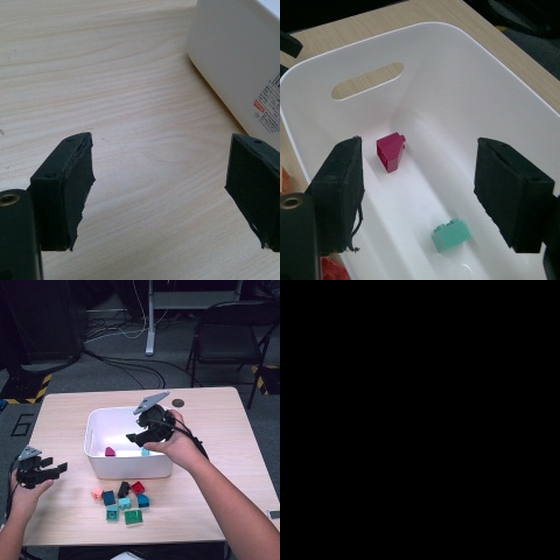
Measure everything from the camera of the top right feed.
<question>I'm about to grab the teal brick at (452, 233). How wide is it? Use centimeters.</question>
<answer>2.2 centimeters</answer>
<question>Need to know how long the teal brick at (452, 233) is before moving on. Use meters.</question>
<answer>0.037 meters</answer>
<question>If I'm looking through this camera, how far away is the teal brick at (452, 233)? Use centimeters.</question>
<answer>25.2 centimeters</answer>
